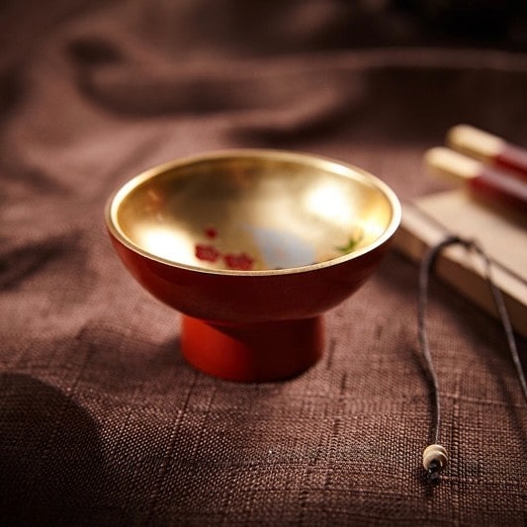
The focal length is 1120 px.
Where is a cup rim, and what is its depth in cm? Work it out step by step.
Pixel: (253, 154)
Edge pixels: (105, 208), (398, 205)
Apparent span = sqrt((398 - 105)**2 + (208 - 205)**2) = 293 px
True span ~ 7.1 cm
Depth = focal length * true span / apparent span = 1120 * 7.1 / 293 = 27.1 cm
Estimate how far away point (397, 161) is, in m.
0.378
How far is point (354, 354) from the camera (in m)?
0.278
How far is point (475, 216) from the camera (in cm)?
32.0
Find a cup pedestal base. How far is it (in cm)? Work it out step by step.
Pixel: (252, 348)
Edge pixels: (181, 348), (322, 348)
Apparent span = 322 - 181 = 141 px
True span ~ 3.3 cm
Depth = focal length * true span / apparent span = 1120 * 3.3 / 141 = 26.2 cm
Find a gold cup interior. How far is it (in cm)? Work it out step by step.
Pixel: (253, 212)
Edge pixels: (109, 214), (399, 210)
Apparent span = sqrt((399 - 109)**2 + (214 - 210)**2) = 290 px
True span ~ 7.4 cm
Depth = focal length * true span / apparent span = 1120 * 7.4 / 290 = 28.6 cm
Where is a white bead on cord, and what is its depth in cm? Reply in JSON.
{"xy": [434, 461], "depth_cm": 23.6}
